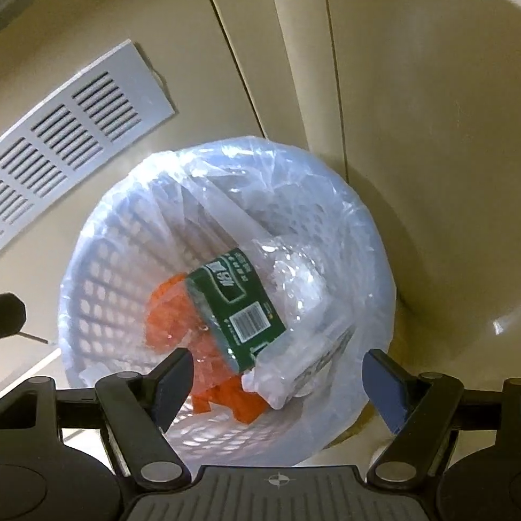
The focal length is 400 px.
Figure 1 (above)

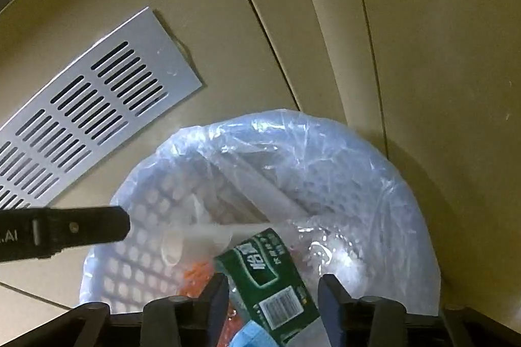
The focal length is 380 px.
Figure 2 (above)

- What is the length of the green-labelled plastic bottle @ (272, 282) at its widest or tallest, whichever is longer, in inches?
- Approximately 3.2 inches.
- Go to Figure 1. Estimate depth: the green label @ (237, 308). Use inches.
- Close to 12.3 inches.
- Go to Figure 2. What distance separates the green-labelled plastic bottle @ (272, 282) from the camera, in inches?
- About 10.9 inches.
